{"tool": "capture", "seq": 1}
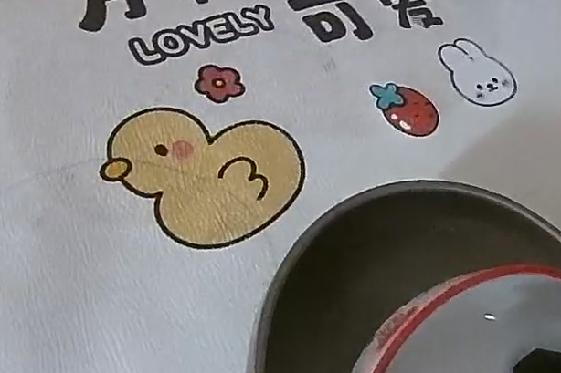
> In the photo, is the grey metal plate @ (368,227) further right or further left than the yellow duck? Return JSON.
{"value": "right"}
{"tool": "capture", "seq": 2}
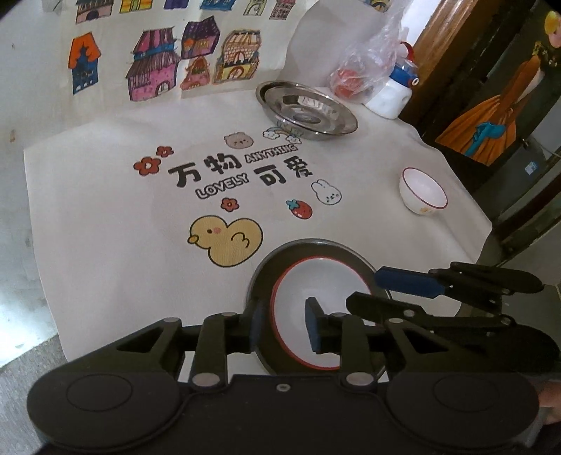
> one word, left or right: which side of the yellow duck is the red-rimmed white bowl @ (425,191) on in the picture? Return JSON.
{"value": "right"}
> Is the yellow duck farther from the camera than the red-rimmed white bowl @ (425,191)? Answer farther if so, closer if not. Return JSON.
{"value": "closer"}
